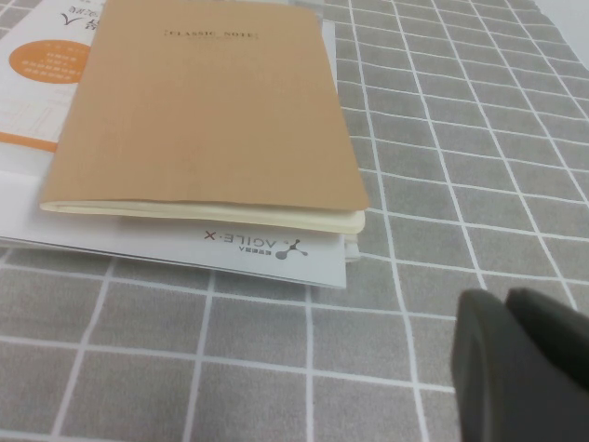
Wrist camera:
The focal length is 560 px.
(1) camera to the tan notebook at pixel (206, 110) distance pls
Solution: In camera coordinates, the tan notebook at pixel (206, 110) has a depth of 28.9 cm.
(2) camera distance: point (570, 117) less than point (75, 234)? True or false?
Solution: False.
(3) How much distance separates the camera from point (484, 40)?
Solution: Point (484, 40) has a depth from the camera of 56.2 cm.
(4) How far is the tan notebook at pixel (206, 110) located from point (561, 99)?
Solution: The distance from the tan notebook at pixel (206, 110) to point (561, 99) is 34.5 cm.
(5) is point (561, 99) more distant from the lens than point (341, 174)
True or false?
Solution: True.
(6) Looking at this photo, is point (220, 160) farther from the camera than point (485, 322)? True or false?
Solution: True.
